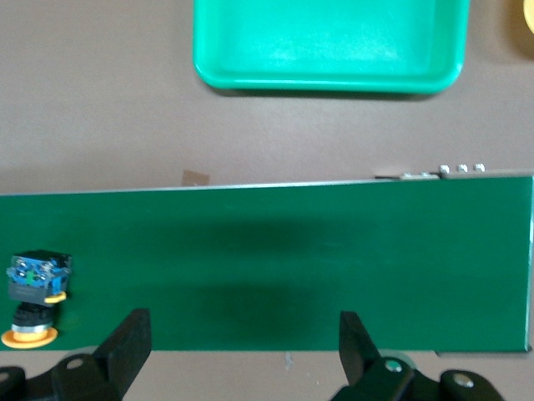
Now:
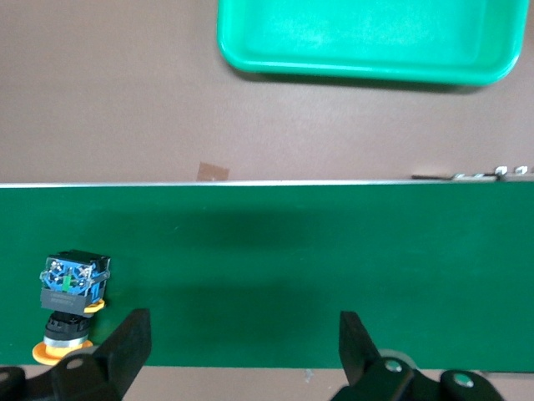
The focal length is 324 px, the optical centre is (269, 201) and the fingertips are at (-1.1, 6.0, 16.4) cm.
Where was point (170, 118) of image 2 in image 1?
[156, 131]
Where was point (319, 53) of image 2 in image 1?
[286, 70]
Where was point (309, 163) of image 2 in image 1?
[281, 167]
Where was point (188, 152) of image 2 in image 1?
[173, 161]
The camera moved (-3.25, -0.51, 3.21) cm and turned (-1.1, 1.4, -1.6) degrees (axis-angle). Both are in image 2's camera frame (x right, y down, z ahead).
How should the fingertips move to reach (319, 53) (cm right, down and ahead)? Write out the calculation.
Same point in image 1: (286, 70)
Lens distortion: small
Without the rotation = (286, 70) rotated by (1.1, -1.4, 1.6) degrees = (282, 63)
Parallax in x = 282 - 319 = -37 px
Pixels from centre = 282 - 269 = 13 px
Depth = (focal length · move right - pixels from centre · move ahead) / parallax = (324 · (-3.25) - 13 · 3.21) / (-37) = (-1053 - 41.73) / (-37) = -1094.73 / (-37) = 29.6 cm
Right of the camera ≈ 4.7 cm
Down from the camera ≈ -13.6 cm
Offset = (right, down, depth) - fingertips = (4.7, -13.6, 29.6) - (-1.1, 6.0, 16.4) = (5.8, -19.6, 13.2) cm
Would the fingertips close on that exact spot? no
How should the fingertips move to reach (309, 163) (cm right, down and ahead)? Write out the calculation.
Same point in image 1: (281, 167)
Lens distortion: small
Without the rotation = (281, 167) rotated by (1.1, -1.4, 1.6) degrees = (274, 161)
Parallax in x = 274 - 309 = -35 px
Pixels from centre = 274 - 269 = 5 px
Depth = (focal length · move right - pixels from centre · move ahead) / parallax = (324 · (-3.25) - 5 · 3.21) / (-35) = (-1053 - 16.05) / (-35) = -1069.05 / (-35) = 30.5 cm
Right of the camera = (x - centre x) · depth / focal length = (309 - 269) · 30.5 / 324 = 3.8 cm
Down from the camera = (y - centre y) · depth / focal length = (163 - 201) · 30.5 / 324 = -3.6 cm
Offset = (right, down, depth) - fingertips = (3.8, -3.6, 30.5) - (-1.1, 6.0, 16.4) = (4.9, -9.6, 14.1) cm
Would the fingertips close on that exact spot? no
